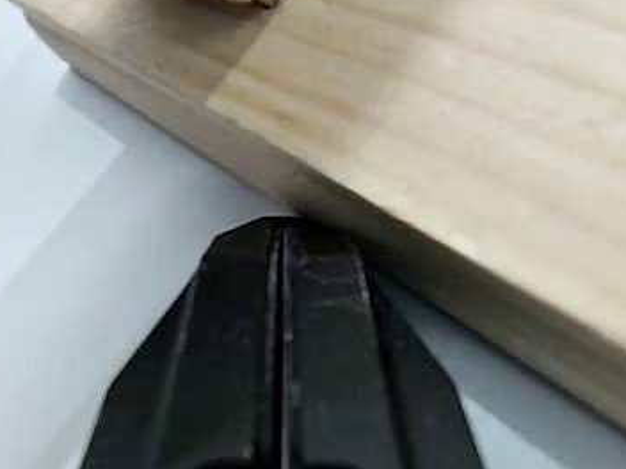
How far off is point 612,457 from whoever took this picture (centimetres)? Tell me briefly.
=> The depth of point 612,457 is 7.3 centimetres.
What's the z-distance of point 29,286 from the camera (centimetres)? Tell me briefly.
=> Point 29,286 has a depth from the camera of 11.2 centimetres.
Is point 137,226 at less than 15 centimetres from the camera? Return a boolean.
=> True
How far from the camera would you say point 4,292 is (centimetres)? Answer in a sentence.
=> From the viewpoint of this photo, point 4,292 is 11.4 centimetres away.
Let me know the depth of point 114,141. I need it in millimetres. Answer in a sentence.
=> In this image, the depth of point 114,141 is roughly 121 millimetres.
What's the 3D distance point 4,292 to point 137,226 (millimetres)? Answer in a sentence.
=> In the real scene, point 4,292 and point 137,226 are separated by 35 millimetres, point to point.
